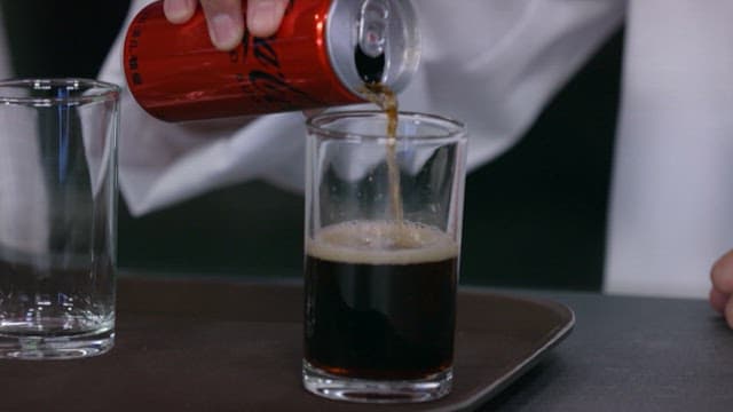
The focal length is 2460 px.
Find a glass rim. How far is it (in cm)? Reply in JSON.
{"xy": [346, 135], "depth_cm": 104.2}
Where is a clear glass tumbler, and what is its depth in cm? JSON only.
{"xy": [380, 255], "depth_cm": 103.6}
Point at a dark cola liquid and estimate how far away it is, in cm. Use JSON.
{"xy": [380, 311], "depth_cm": 104.1}
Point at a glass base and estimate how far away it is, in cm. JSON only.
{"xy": [376, 387], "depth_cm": 104.8}
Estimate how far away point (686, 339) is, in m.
1.209
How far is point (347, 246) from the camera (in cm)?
104.2
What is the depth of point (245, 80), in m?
1.114
